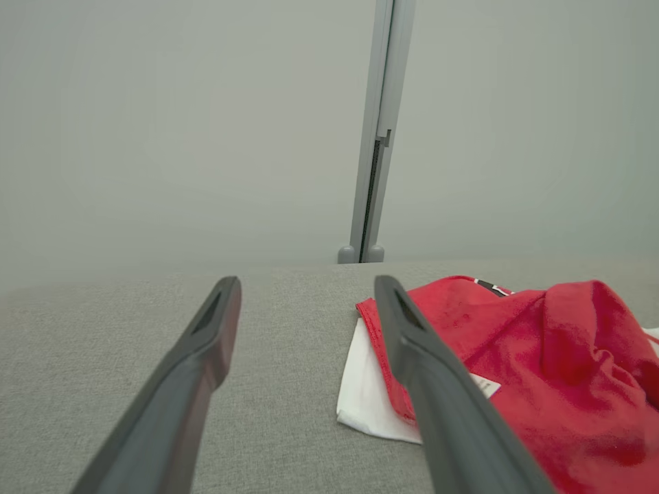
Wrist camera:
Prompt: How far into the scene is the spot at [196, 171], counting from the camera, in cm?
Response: 66.7 centimetres

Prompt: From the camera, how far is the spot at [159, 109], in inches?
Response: 23.8 inches

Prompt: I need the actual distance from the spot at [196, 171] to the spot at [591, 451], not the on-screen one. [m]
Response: 0.691 metres

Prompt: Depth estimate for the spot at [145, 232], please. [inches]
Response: 27.5 inches

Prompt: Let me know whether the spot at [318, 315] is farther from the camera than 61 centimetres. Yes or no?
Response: no

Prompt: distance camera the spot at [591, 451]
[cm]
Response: 19.1 centimetres

